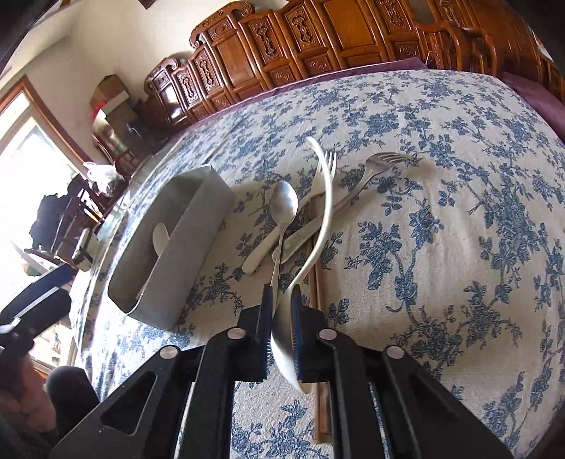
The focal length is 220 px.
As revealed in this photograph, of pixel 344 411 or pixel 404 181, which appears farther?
pixel 404 181

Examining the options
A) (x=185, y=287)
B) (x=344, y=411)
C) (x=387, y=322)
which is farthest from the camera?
(x=185, y=287)

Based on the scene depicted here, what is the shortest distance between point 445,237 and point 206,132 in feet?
2.201

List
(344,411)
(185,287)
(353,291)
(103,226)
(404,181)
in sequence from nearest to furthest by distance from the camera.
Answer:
1. (344,411)
2. (353,291)
3. (404,181)
4. (185,287)
5. (103,226)

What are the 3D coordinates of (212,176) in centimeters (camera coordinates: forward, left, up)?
(24.6, 8.3, 7.5)

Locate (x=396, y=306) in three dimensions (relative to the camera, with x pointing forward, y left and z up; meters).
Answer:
(0.128, -0.078, -0.046)

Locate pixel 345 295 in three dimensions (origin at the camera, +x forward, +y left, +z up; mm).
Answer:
(150, -47, -42)

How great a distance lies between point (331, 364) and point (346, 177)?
0.193 m

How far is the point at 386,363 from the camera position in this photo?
0.199 feet

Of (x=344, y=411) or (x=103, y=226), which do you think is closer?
(x=344, y=411)

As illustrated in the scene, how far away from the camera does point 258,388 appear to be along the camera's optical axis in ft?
0.440

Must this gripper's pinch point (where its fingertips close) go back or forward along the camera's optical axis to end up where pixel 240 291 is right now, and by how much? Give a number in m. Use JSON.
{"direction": "forward", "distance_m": 0.066}

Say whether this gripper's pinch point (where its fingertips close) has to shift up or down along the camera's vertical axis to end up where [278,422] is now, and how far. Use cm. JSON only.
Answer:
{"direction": "down", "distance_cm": 9.3}

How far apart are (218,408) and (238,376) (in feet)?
0.078

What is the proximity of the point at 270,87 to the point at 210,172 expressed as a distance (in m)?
1.142

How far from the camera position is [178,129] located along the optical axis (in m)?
1.528

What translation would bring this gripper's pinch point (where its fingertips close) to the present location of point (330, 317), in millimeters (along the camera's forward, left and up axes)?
(17, -34, -20)

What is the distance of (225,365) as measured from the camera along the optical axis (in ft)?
0.201

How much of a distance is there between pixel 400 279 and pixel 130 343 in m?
0.328

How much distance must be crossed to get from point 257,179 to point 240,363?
0.253 metres

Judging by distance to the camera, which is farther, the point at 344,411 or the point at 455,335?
the point at 455,335

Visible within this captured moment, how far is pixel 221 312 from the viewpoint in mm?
190

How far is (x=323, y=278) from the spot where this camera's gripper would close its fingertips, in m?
0.049

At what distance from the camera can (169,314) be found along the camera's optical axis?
7.69 inches

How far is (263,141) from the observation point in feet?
1.164

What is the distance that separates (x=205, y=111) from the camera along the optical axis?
1320 millimetres

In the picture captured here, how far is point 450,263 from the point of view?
123mm
